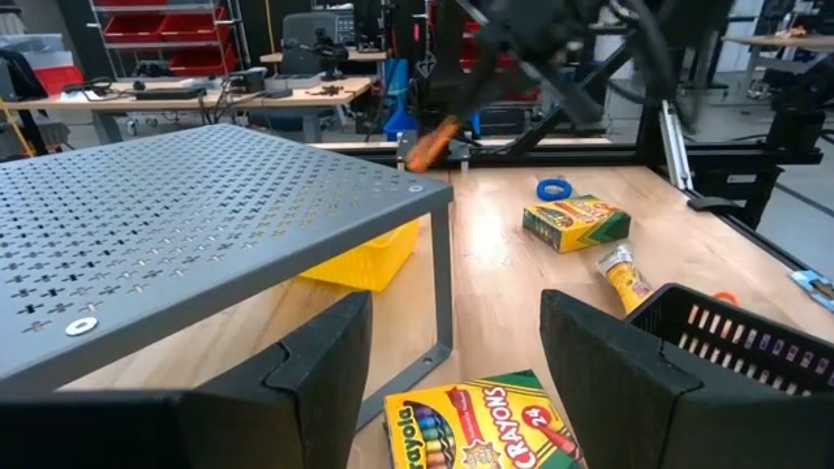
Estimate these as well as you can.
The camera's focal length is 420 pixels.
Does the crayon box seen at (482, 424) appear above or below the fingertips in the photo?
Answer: below
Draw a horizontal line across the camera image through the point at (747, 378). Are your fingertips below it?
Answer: no
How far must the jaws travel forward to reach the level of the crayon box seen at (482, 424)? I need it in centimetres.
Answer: 9.4 centimetres
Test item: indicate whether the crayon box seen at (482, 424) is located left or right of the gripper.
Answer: right
